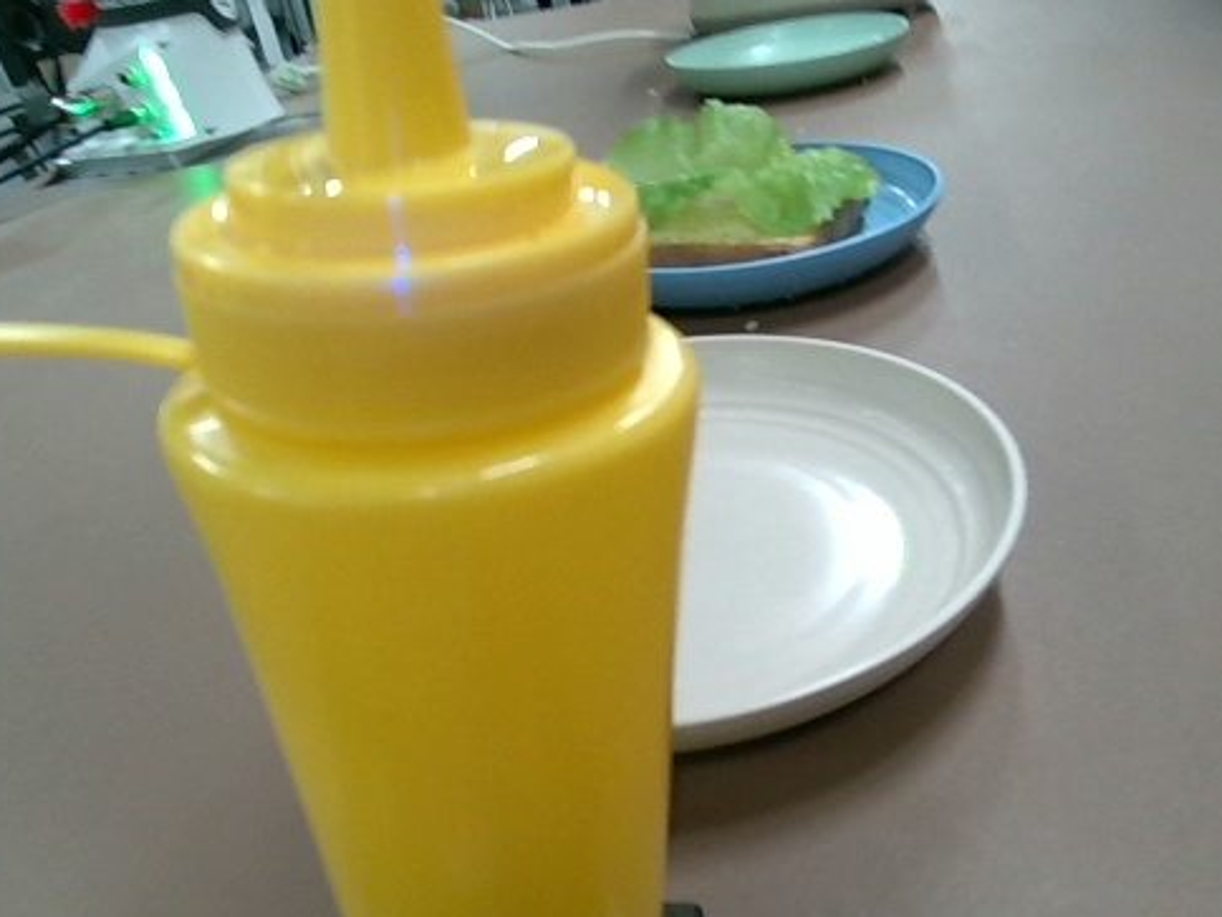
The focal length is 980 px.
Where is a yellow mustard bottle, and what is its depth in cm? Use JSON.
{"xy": [425, 430], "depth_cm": 7.9}
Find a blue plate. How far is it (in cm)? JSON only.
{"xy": [710, 286], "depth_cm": 42.5}
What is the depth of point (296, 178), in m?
0.076
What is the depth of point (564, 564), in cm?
8.5
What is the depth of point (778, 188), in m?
0.451
